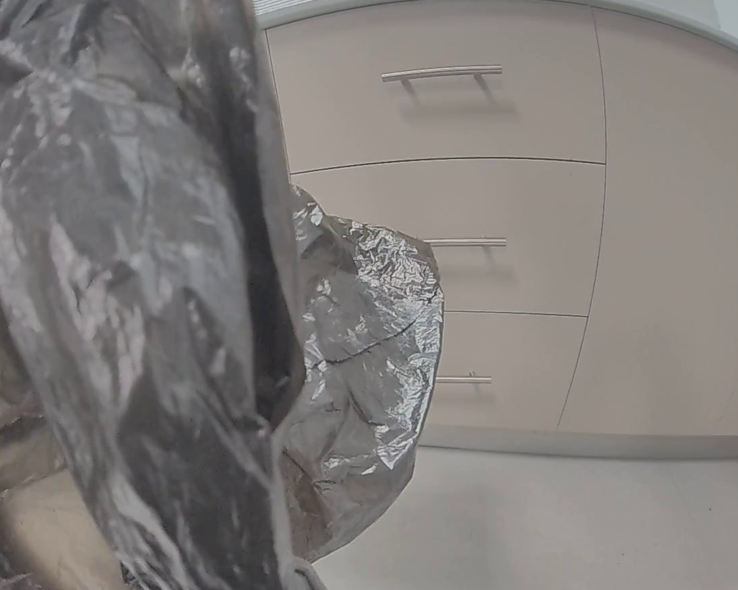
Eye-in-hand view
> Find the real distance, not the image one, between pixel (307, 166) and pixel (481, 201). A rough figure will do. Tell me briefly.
Measured in 3D, the distance from pixel (307, 166) to pixel (481, 201) is 0.25 metres.
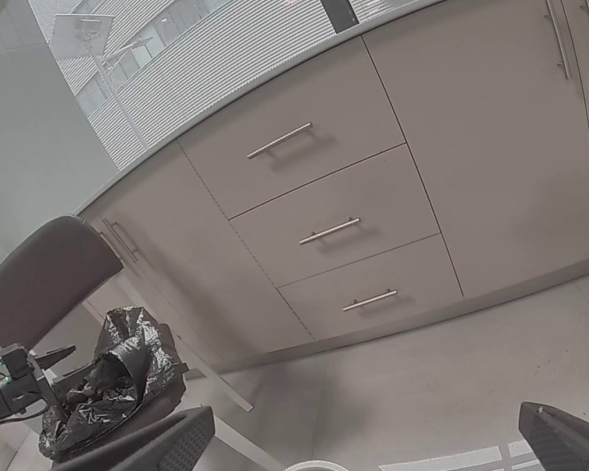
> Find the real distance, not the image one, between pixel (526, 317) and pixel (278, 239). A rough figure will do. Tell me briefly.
Measured in 3D, the distance from pixel (526, 317) to pixel (278, 239) is 0.69 metres.
